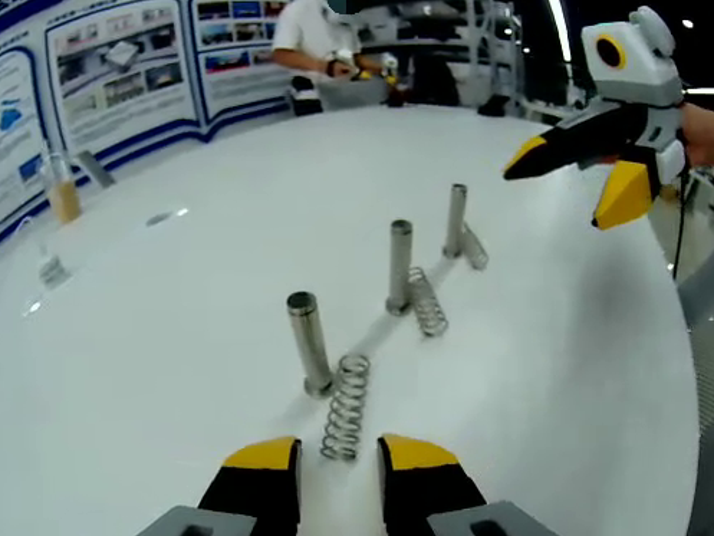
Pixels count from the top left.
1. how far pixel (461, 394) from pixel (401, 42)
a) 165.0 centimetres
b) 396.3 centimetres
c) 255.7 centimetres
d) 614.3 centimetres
c
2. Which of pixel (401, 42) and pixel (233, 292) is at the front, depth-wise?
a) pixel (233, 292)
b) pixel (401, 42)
a
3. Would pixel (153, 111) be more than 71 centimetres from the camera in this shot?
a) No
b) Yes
b
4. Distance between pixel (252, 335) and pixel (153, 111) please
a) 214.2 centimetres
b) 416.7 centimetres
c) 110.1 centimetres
a
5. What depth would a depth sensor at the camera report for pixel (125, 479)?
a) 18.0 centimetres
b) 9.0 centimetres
b
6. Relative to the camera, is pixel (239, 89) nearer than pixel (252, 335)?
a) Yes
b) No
b
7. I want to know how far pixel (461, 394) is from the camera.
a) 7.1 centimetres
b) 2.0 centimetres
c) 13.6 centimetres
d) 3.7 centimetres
c
